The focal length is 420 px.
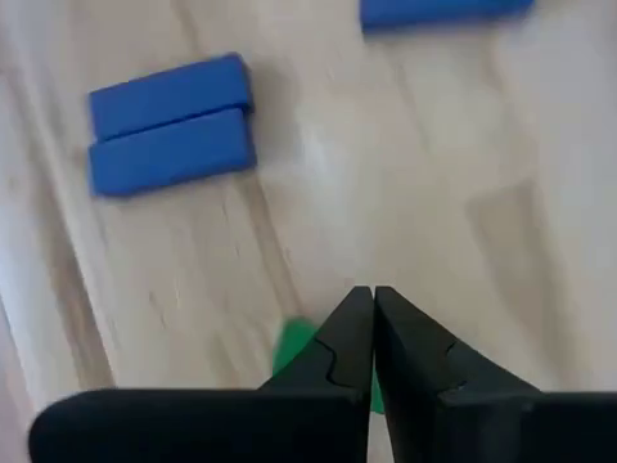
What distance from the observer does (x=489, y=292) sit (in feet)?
0.580

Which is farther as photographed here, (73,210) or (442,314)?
(73,210)

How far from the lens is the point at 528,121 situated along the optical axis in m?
0.178

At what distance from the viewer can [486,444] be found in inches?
1.75

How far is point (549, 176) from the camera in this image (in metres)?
0.175

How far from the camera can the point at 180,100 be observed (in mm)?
191

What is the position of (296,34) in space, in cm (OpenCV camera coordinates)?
(-0.5, -9.3, 19.8)

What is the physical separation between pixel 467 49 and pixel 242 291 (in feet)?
0.495

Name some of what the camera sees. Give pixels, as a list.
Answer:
- green block (293, 347)

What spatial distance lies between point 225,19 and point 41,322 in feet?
0.564

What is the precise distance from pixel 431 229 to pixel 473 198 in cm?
2.3

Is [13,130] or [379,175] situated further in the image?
[13,130]

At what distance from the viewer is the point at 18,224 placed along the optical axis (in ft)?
0.707

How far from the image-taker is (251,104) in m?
0.191

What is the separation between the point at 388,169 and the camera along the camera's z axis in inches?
7.36

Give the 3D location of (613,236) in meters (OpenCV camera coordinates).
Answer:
(0.132, 0.002, 0.170)

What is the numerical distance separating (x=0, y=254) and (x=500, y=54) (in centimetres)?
25.8

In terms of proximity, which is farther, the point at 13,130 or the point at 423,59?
the point at 13,130
